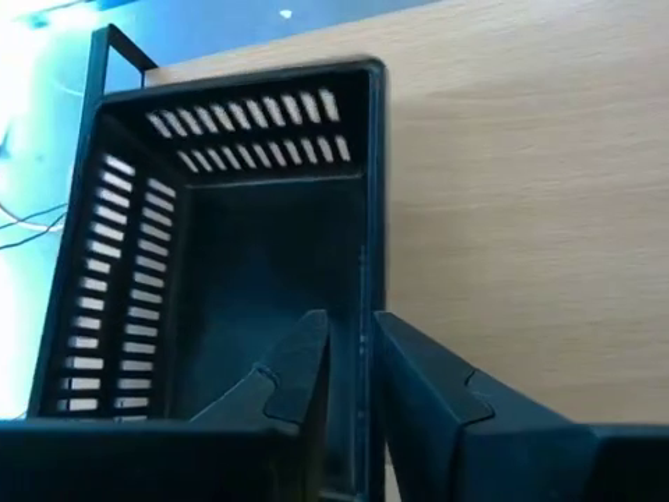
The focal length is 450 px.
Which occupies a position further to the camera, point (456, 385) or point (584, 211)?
point (584, 211)

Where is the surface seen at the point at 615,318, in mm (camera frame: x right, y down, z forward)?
(98, 24, 161)

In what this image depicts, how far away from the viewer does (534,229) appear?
177 mm

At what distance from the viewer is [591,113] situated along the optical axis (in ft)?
0.607

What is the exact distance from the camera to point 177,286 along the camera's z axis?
192mm

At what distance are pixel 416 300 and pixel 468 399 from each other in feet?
0.357

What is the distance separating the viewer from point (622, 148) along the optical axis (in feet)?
0.590

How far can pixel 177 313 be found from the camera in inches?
7.45

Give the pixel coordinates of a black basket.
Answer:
[229,253]

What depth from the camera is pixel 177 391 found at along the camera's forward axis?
0.180 meters

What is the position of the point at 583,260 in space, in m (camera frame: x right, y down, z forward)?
(0.092, 0.003, 0.171)

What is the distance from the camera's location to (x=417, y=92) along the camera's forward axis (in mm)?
199

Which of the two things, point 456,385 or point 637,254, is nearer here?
point 456,385

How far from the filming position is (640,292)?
0.533ft

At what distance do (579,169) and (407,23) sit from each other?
0.102 m

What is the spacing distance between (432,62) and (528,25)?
4.4 centimetres

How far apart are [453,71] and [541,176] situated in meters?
0.060
